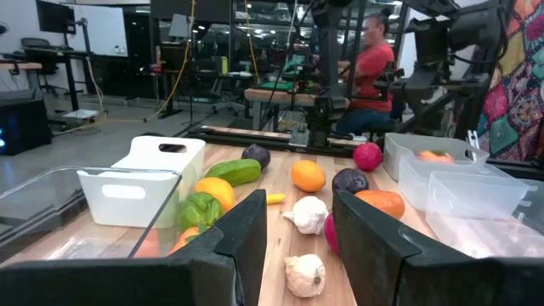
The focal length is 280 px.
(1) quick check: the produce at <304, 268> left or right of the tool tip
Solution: Right
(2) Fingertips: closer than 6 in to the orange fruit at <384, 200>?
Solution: No
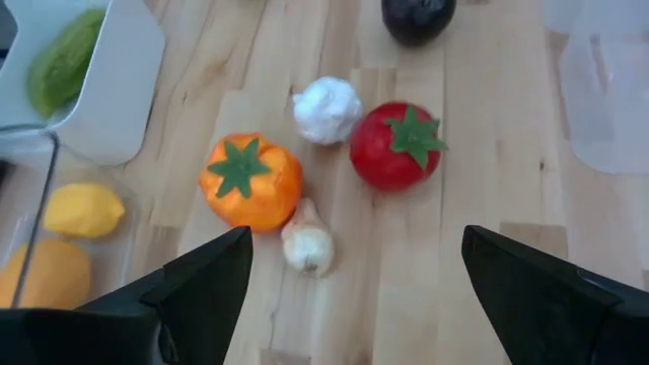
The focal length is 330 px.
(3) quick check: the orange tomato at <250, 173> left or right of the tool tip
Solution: Left
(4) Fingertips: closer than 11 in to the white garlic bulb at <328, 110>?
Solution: Yes
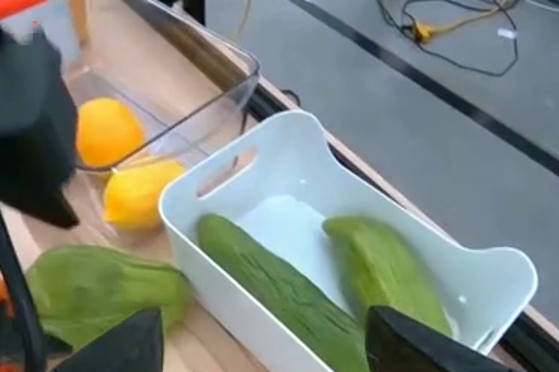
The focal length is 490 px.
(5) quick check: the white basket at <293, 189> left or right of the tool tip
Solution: Right
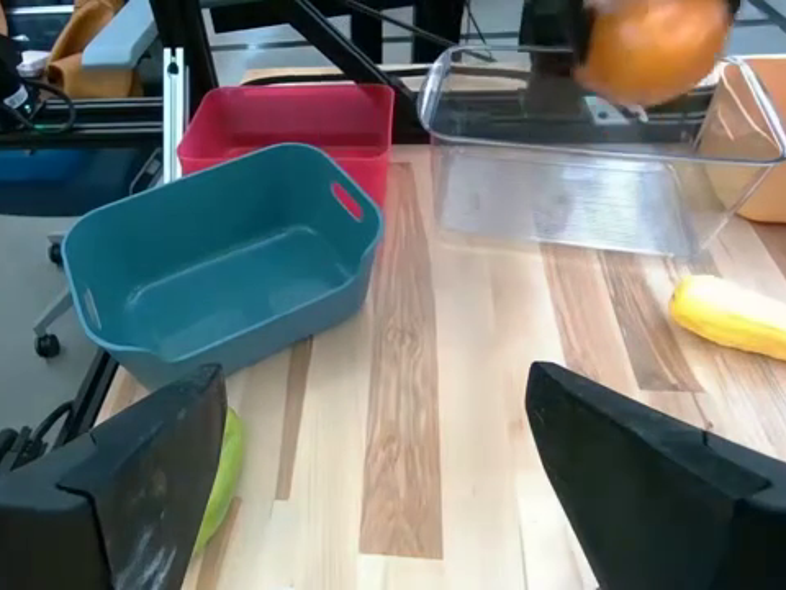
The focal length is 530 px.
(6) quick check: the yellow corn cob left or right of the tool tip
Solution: Right
